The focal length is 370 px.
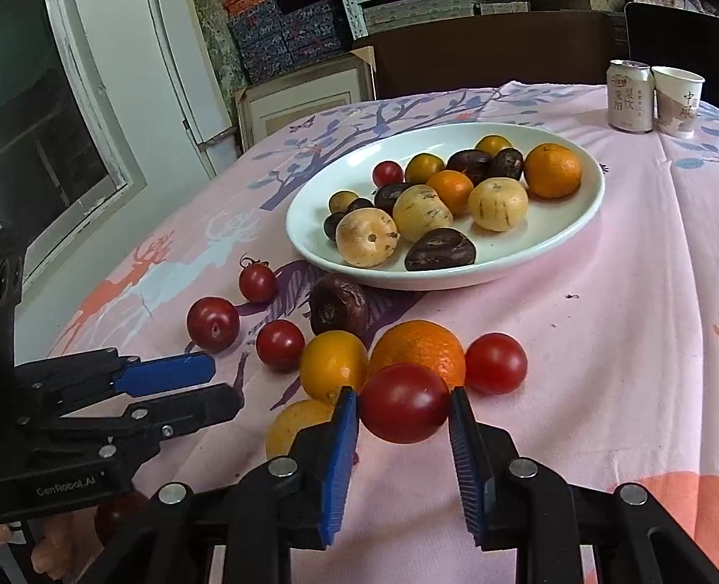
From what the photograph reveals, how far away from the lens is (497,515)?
62 mm

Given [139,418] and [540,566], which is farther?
[139,418]

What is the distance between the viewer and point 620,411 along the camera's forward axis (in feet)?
0.43

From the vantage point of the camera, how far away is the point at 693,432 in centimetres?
10.5

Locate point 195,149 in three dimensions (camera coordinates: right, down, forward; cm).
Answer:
(-70.5, -59.9, 138.7)

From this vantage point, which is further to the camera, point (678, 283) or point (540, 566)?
point (678, 283)

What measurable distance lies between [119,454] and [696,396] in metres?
0.24

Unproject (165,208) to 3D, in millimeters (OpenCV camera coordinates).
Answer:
(-775, -331, 1314)

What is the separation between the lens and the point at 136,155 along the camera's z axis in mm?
1164

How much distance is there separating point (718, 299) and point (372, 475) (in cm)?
22.1

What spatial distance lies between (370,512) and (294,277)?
0.19 metres

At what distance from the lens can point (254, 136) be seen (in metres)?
1.47

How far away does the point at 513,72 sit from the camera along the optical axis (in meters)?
0.98

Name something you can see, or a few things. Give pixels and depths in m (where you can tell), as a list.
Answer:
- red tomato (405, 403): 0.115 m
- white plate (583, 211)
- paper cup (676, 100): 0.276 m
- drink can (632, 94): 0.311 m

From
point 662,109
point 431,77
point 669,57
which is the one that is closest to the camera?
point 662,109

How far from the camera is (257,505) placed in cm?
6.5

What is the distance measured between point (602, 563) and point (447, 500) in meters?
0.09

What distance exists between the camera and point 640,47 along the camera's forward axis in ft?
2.18
